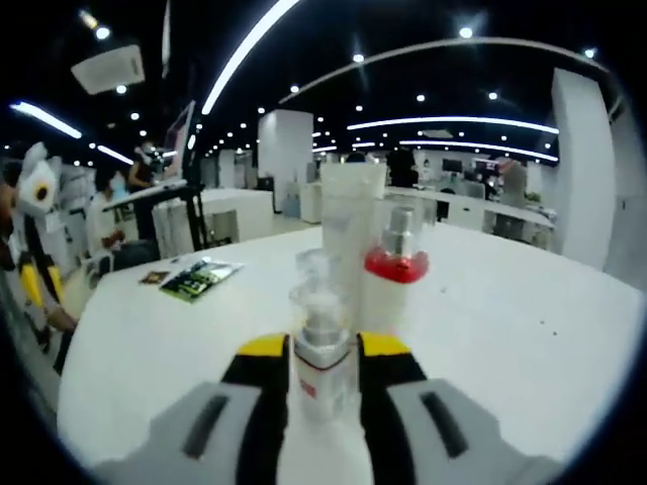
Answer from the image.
Could you estimate how far the red-collared spray bottle at 394,273 is from the camera? I need it in m. A rough figure will do. Digits only.
Answer:
0.12
What distance is pixel 184,386 from the camera at? I need it in m. A rough figure will do. Digits only.
Answer:
0.14
State how much farther from the camera pixel 208,369 is than pixel 321,334. I need it in m. A rough figure will do. Digits only.
Answer:
0.07
What distance is pixel 223,398 from the camera at? I need it in m. A rough figure will do. Digits only.
Answer:
0.05
